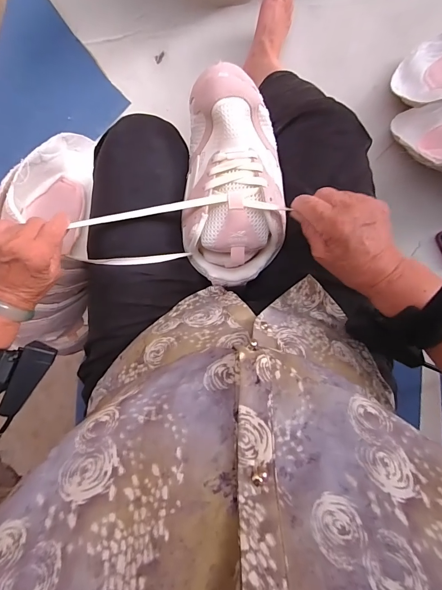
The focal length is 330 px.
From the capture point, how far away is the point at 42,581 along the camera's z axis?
16.2 centimetres

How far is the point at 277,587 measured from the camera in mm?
160

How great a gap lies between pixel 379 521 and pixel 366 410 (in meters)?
0.06

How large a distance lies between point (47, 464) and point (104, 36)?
81.6cm

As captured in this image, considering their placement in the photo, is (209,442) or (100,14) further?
(100,14)

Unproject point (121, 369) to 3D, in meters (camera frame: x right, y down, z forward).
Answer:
(-0.101, 0.071, 0.338)

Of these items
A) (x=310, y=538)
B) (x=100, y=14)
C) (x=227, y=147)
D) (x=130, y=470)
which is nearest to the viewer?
(x=310, y=538)

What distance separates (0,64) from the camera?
0.62 meters

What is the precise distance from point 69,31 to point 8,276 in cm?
65.6

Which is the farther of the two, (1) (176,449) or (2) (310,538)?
(1) (176,449)

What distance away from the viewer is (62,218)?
0.33 m

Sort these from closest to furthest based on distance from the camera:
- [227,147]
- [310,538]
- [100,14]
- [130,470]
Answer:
1. [310,538]
2. [130,470]
3. [227,147]
4. [100,14]

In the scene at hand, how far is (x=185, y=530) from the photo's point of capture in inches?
7.12

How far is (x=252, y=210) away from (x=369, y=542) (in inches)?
10.85

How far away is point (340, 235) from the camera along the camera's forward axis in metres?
0.29

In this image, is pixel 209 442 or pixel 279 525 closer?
pixel 279 525

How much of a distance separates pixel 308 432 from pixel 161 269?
227 millimetres

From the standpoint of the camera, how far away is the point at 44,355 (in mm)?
339

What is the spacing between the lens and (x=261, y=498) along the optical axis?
0.615 ft

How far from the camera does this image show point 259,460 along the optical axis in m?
0.20

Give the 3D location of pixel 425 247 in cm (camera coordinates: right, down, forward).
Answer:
(43.9, -11.1, 73.8)

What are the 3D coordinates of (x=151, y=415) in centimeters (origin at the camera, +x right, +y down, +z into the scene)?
(-4.5, 7.3, 21.7)

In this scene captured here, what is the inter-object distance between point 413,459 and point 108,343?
0.983 feet
